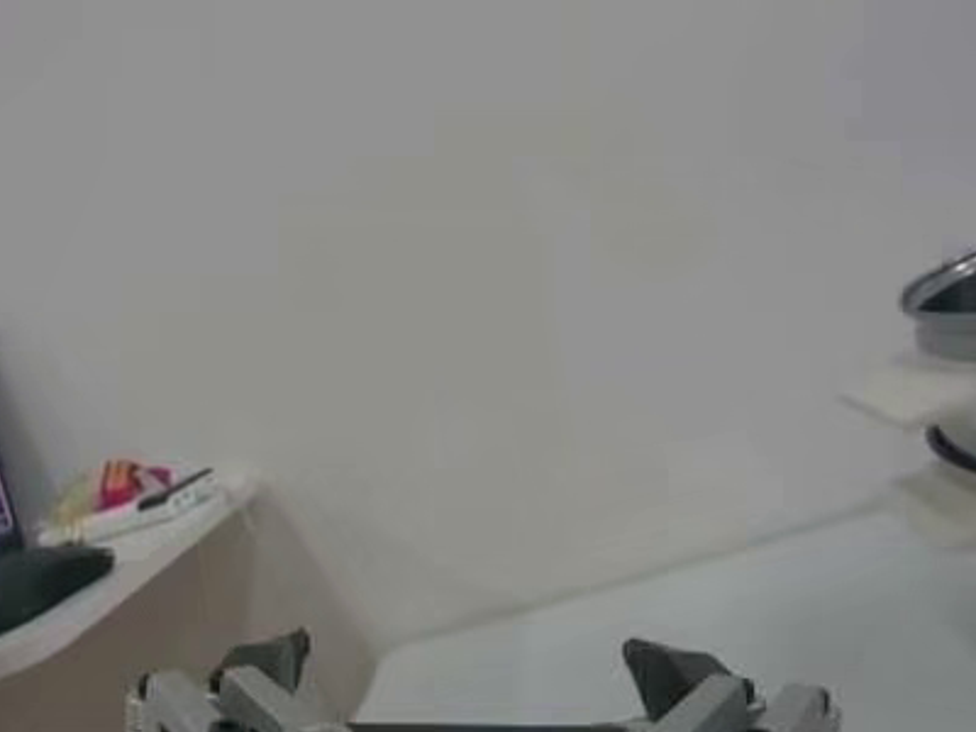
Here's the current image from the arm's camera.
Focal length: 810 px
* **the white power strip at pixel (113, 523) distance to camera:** 28.9 inches.
